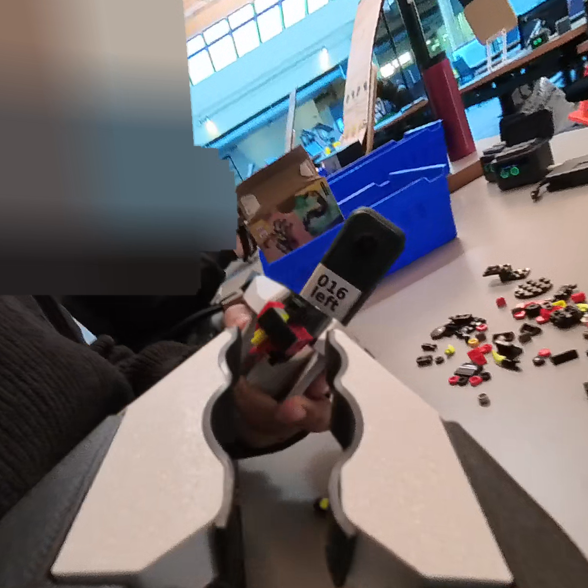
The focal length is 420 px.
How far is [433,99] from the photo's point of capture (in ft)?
3.45

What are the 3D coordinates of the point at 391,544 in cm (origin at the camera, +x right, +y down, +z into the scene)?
(1.6, 4.0, 6.1)

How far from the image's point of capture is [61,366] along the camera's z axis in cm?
23.2

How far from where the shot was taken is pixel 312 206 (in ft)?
2.30

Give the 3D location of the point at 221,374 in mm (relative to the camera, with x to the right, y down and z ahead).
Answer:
(-18, 21, 106)

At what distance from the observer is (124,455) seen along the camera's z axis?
0.08 m

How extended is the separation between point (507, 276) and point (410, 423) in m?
0.41

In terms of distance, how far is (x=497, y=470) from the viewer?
0.08 metres

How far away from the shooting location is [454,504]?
2.71 inches

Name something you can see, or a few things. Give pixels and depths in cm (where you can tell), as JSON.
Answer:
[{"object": "cardboard box", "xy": [289, 203], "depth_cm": 69.9}, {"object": "blue bin", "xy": [393, 213]}]

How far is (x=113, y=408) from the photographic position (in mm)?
262

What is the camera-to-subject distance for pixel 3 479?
0.541 feet

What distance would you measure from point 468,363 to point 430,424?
0.28 metres
